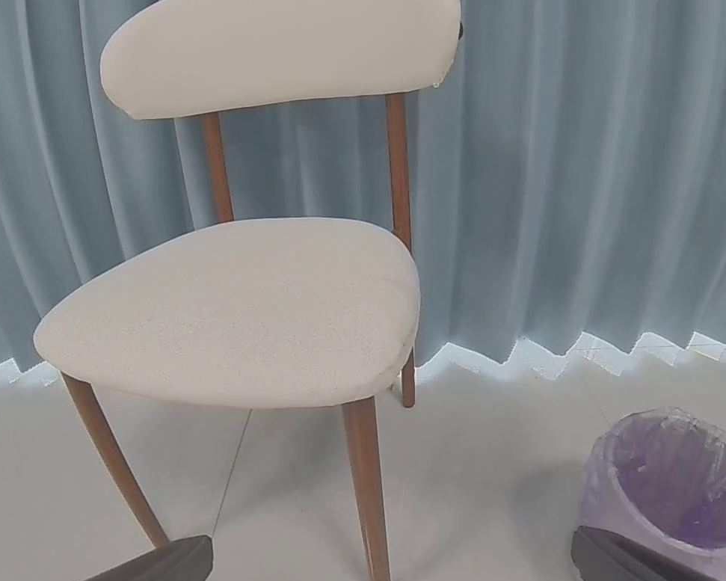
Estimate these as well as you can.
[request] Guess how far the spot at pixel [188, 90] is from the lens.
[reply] 0.479 m
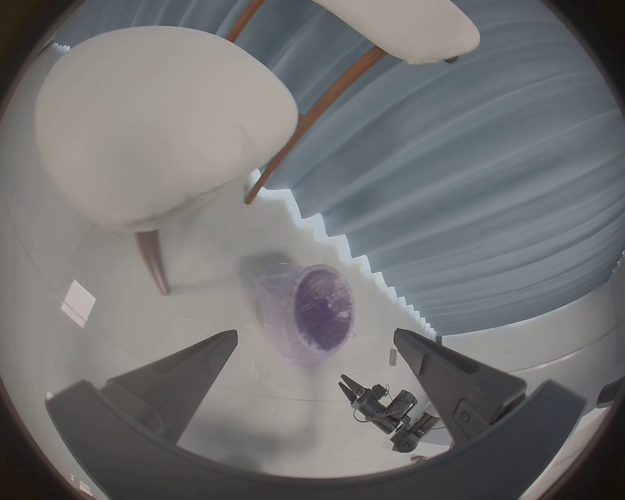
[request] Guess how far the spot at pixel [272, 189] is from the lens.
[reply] 0.692 m
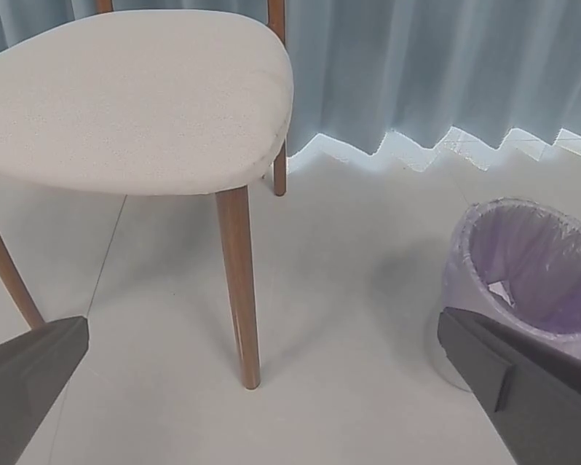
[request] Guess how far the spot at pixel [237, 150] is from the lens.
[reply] 0.270 m
